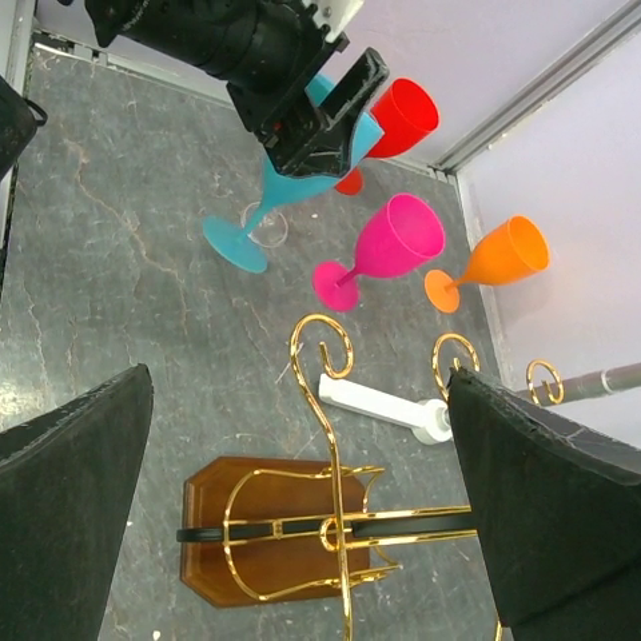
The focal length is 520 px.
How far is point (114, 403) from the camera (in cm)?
11.9
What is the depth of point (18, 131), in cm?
42.0
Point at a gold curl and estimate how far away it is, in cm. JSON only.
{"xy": [338, 508], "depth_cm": 28.6}
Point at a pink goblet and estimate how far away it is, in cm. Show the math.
Position in the image: (409, 217)
Edges: (328, 306), (433, 209)
Apparent size = √((433 − 328)² + (306 − 209)²) = 143 px
Actual size ≈ 18.4 cm
Distance from the camera = focal length × actual size ÷ apparent size = 520 × 18.4 ÷ 143 = 66.9 cm
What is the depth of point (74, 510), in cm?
9.8
